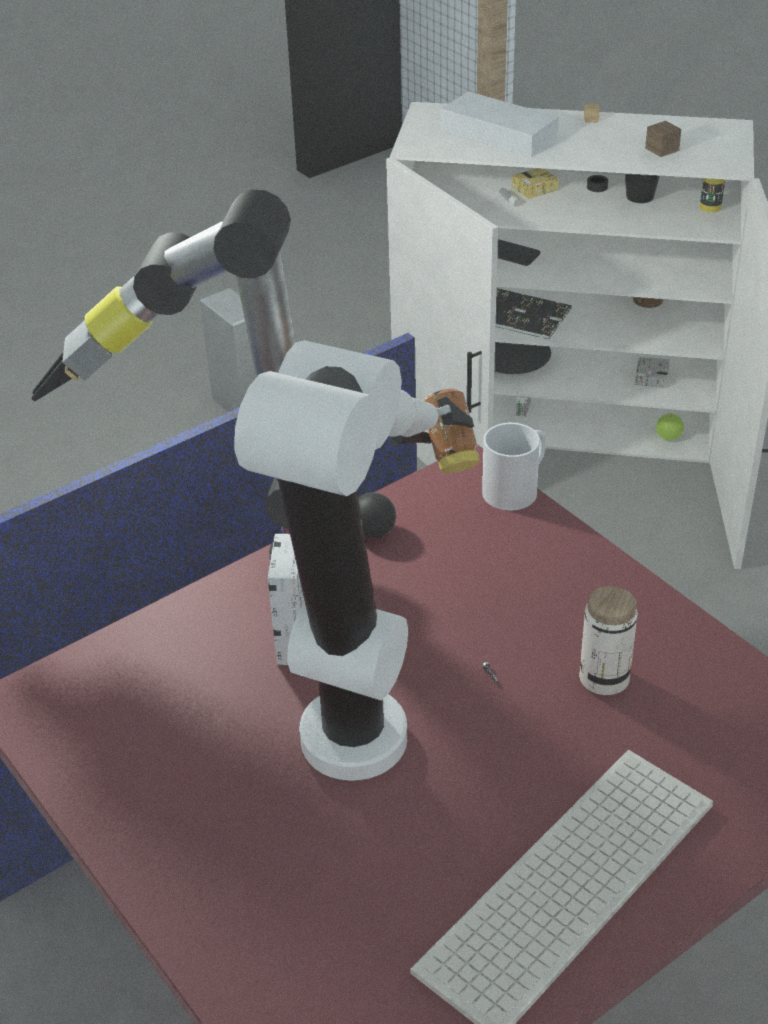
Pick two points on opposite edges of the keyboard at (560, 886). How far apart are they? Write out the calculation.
Actual size ≈ 13.1 cm
Edge pixels: (525, 854), (603, 925)
Size in the image = √((603 - 525)² + (925 - 854)²) = 105 px
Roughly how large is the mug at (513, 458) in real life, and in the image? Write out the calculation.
Actual size ≈ 13.7 cm
Edge pixels: (513, 509), (514, 423)
Size in the image = √((514 - 513)² + (509 - 423)²) = 86 px
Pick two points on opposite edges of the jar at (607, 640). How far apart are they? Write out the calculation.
Actual size ≈ 6.6 cm
Edge pixels: (583, 638), (633, 643)
Size in the image = √((633 - 583)² + (643 - 638)²) = 50 px
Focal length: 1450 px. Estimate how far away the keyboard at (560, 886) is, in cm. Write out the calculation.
Distance from the camera = focal length × actual size / size in the image = 1450 × 13.1 / 105 = 180.9 cm
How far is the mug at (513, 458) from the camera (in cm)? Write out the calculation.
Distance from the camera = focal length × actual size / size in the image = 1450 × 13.7 / 86 = 231.0 cm
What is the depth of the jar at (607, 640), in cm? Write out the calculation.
Distance from the camera = focal length × actual size / size in the image = 1450 × 6.6 / 50 = 191.4 cm
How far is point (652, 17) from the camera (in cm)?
558.0
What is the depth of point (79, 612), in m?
2.331
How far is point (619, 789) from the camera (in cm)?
185.8
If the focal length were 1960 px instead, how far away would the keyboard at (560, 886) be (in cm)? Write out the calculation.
Distance from the camera = focal length × actual size / size in the image = 1960 × 13.1 / 105 = 244.5 cm
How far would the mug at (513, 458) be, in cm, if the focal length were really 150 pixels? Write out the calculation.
Distance from the camera = focal length × actual size / size in the image = 150 × 13.7 / 86 = 23.9 cm
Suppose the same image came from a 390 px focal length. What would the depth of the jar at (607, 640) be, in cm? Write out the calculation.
Distance from the camera = focal length × actual size / size in the image = 390 × 6.6 / 50 = 51.5 cm
